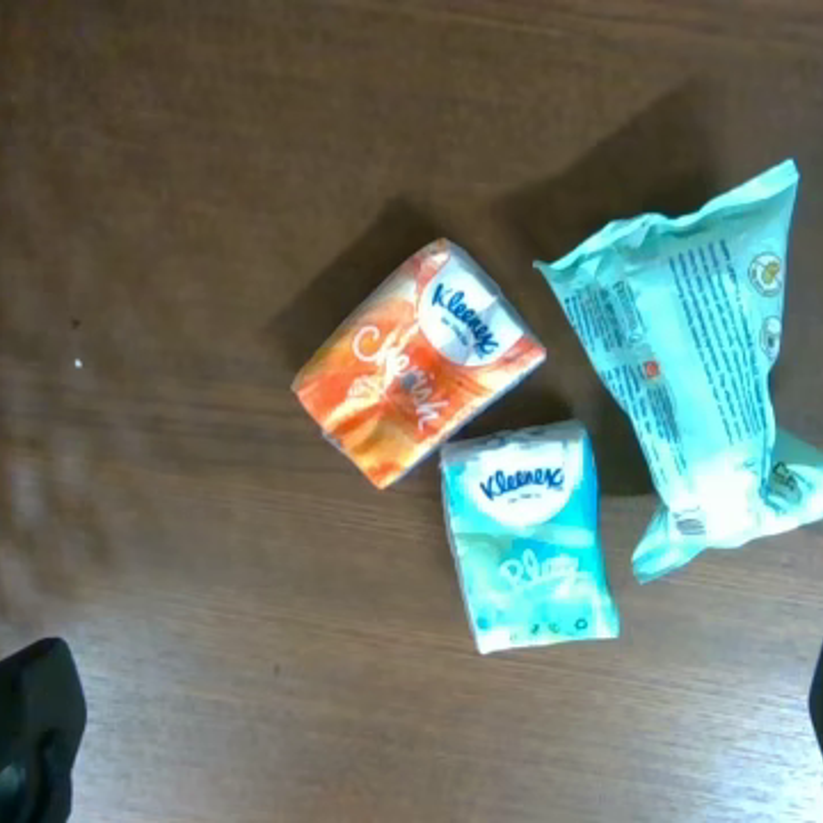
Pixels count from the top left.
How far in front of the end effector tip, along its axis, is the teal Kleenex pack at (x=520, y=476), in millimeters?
146 millimeters
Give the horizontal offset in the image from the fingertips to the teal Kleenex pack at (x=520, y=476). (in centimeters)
Right 2.3 centimeters
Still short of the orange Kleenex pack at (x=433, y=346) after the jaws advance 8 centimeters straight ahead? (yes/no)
Yes
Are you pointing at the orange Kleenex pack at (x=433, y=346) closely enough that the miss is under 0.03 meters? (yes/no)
Yes
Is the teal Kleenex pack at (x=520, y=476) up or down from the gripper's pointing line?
Down
